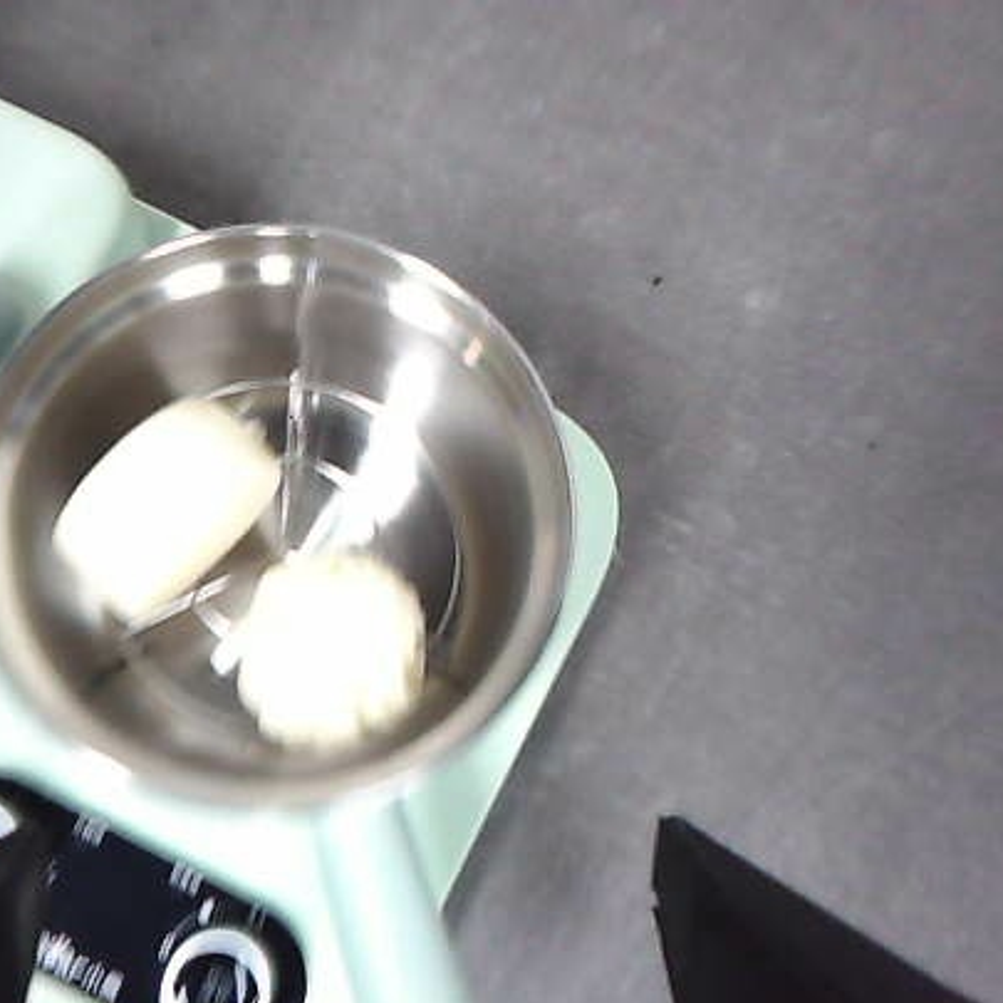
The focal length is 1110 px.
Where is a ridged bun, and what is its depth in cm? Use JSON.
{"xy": [330, 650], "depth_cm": 29.5}
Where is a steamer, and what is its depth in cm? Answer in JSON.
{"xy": [271, 508], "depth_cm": 31.4}
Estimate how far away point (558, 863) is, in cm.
40.3
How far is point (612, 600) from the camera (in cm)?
41.9
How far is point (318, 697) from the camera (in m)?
0.292
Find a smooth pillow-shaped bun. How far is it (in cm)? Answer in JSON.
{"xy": [167, 508], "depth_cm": 29.1}
